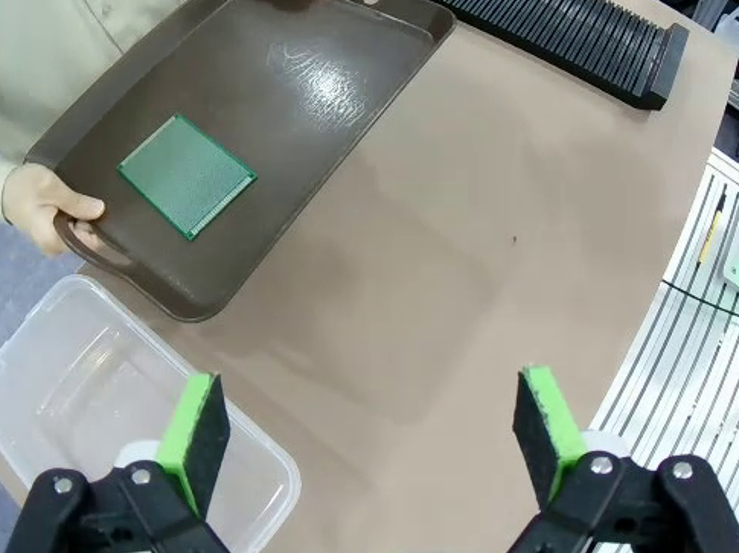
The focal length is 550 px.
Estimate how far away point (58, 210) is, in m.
0.47
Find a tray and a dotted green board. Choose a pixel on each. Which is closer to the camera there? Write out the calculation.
Tray: at (284, 75), depth ≈ 58.0 cm
Dotted green board: at (179, 168), depth ≈ 52.6 cm
Compare the depths: 52.6 < 58.0
Closer to the camera: dotted green board
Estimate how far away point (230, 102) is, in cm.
56.6
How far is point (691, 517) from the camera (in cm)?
7.8
